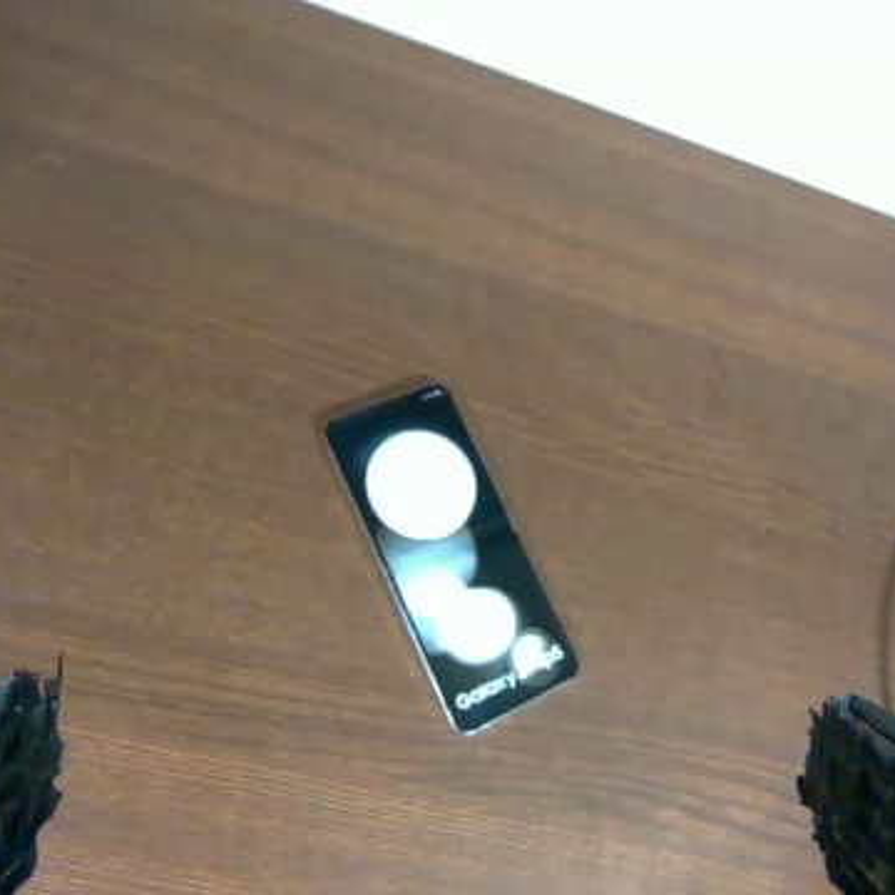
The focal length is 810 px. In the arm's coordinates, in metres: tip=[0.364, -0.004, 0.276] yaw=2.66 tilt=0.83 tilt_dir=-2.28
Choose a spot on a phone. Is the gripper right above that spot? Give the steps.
Phone: pixel (478, 610)
Where the gripper would land: (288, 739)
Error right in the image ≈ 0.087 m
Error up in the image ≈ 0.061 m
Image right, in the arm's axes = (cos(yaw), sin(yaw)) = (cos(2.66), sin(2.66)) = (-0.886, 0.463)
Image up, in the arm's axes = (-sin(yaw), cos(yaw)) = (-0.463, -0.886)
Move = error right * image right + error up * image up = 0.087 * (-0.886, 0.463) + 0.061 * (-0.463, -0.886) = (-0.105, -0.014) m
Target = tip + move = (0.364, -0.004) + (-0.105, -0.014) = (0.259, -0.018) m
Distance to move = sqrt((-0.105)^2 + (-0.014)^2) = 0.106 m
Lined up (within 0.02 m)? 0.106 >= 0.02, so no
